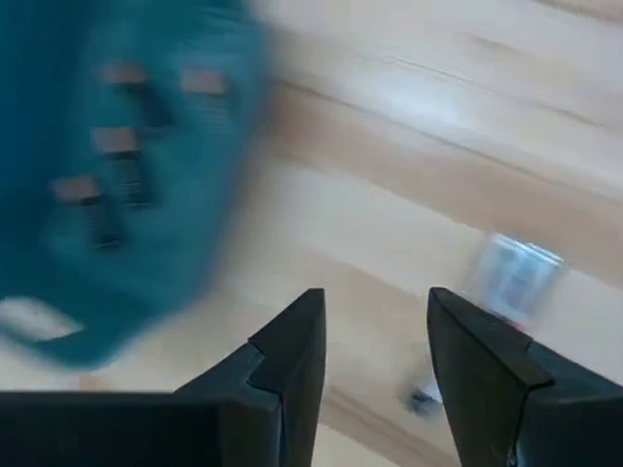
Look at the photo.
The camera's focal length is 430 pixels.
Prompt: If the end effector travels 7 in straight along where it's pointed, does it stop short of the loose battery at (515, 271)? Write 1 for yes and 0 for no.
Response: 0

Prompt: How far to the side of the end effector does the loose battery at (515, 271) lie? Reply in plain English.
Response: From here, 3.1 in to the right.

